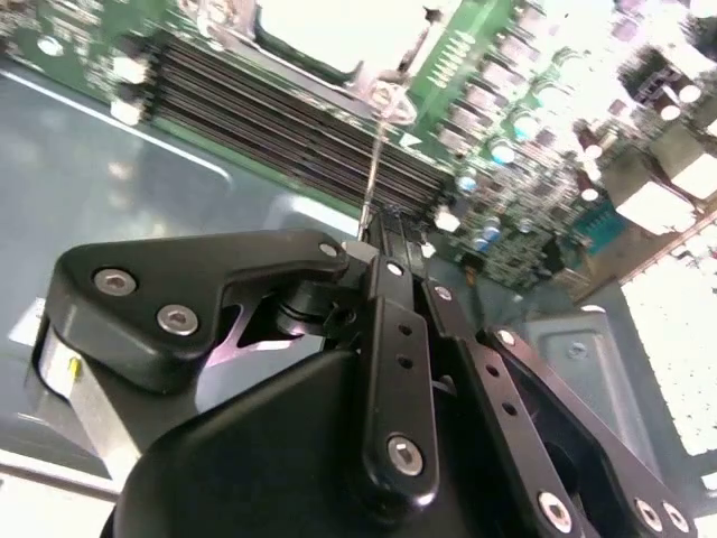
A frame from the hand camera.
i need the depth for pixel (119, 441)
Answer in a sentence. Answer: In camera coordinates, pixel (119, 441) has a depth of 6.5 centimetres.
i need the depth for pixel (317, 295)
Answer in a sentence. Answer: In camera coordinates, pixel (317, 295) has a depth of 10.7 centimetres.
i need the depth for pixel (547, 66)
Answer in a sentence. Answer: In camera coordinates, pixel (547, 66) has a depth of 16.9 centimetres.
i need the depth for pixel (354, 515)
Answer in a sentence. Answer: In camera coordinates, pixel (354, 515) has a depth of 5.9 centimetres.
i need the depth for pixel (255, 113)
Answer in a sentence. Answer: In camera coordinates, pixel (255, 113) has a depth of 19.7 centimetres.
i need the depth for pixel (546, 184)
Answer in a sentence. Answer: In camera coordinates, pixel (546, 184) has a depth of 20.5 centimetres.
